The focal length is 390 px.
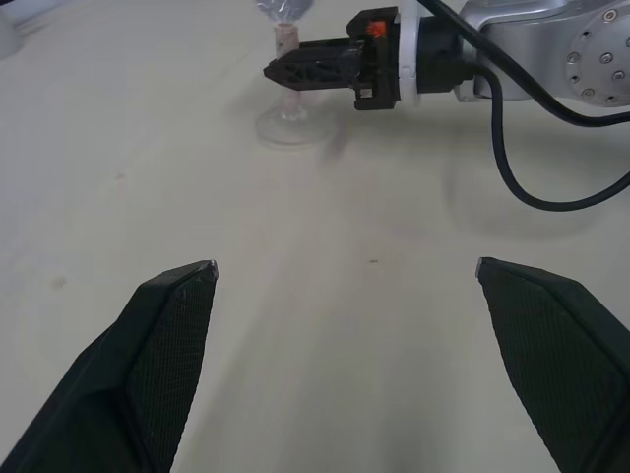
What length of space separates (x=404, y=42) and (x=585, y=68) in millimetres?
98

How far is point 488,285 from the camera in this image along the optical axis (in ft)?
0.327

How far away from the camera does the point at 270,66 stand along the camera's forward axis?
262mm

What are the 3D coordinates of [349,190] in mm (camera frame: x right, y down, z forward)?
(24, -34, 269)

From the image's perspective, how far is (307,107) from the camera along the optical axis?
1.104ft

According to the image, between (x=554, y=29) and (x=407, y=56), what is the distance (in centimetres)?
7.7

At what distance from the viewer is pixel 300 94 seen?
0.324 metres

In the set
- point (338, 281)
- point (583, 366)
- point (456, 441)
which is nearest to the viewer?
point (583, 366)

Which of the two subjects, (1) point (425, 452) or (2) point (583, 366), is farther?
(1) point (425, 452)

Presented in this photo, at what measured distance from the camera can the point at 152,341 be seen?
0.066 meters

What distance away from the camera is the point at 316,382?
7.19 inches

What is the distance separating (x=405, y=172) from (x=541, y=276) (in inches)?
7.96

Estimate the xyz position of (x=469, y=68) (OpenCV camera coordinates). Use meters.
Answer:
(0.089, -0.099, 0.225)

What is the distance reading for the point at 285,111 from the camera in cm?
33.4

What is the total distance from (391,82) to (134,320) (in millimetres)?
224

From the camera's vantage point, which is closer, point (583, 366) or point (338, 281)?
point (583, 366)

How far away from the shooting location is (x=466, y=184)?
26.1 cm

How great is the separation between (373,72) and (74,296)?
0.226 meters

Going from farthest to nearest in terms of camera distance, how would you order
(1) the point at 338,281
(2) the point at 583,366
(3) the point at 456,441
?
(1) the point at 338,281 > (3) the point at 456,441 > (2) the point at 583,366

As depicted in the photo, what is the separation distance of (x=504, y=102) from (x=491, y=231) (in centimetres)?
13.3

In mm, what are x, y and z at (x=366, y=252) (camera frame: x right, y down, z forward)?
(30, 8, 232)

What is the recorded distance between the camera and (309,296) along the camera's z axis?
21.5 cm

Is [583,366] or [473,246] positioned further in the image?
[473,246]
